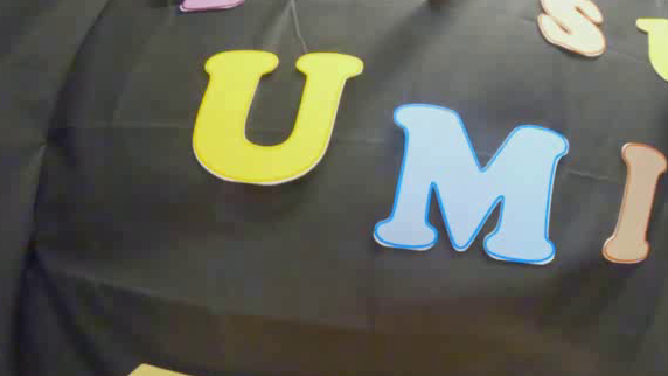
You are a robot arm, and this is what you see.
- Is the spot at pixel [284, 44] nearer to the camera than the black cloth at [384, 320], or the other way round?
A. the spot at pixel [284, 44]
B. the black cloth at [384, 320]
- B
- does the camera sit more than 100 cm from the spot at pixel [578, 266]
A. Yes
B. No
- B
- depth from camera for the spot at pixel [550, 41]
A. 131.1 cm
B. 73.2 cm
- B
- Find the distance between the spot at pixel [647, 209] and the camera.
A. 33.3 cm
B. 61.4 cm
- B
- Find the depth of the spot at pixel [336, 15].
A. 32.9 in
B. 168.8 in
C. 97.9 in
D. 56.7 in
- A
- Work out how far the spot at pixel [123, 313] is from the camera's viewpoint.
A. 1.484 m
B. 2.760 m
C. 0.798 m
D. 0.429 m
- C
